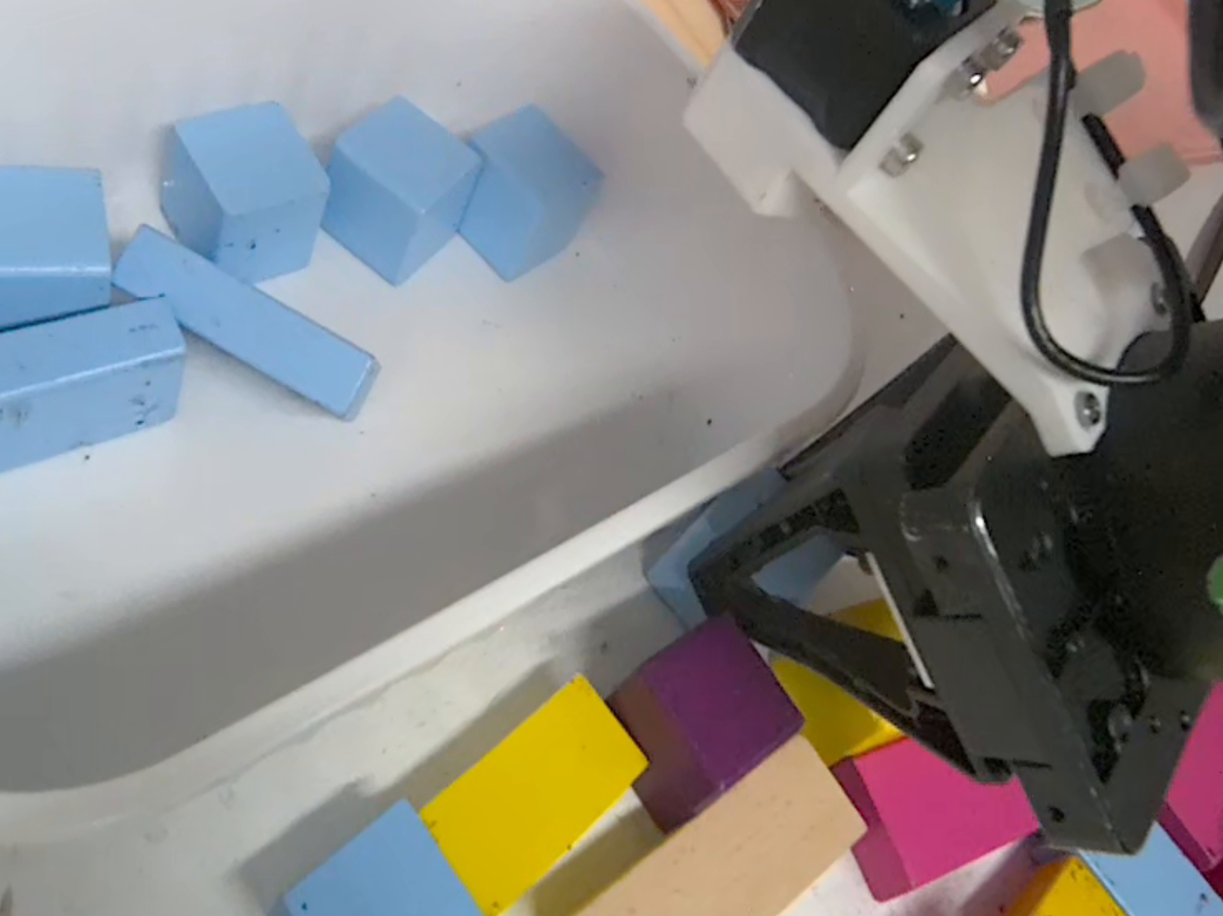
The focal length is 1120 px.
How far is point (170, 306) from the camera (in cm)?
25.3
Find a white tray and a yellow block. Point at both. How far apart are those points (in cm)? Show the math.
White tray: at (17, 656), depth ≈ 22.4 cm
Yellow block: at (505, 822), depth ≈ 22.8 cm
Gap across the image ≈ 10.3 cm
Depth gap = 22.8 - 22.4 = 0.4 cm
Distance = √(gap across the image² + depth gap²) = √(10.3² + 0.4²) = 10.3 cm
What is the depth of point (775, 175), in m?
0.21
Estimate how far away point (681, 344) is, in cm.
32.9
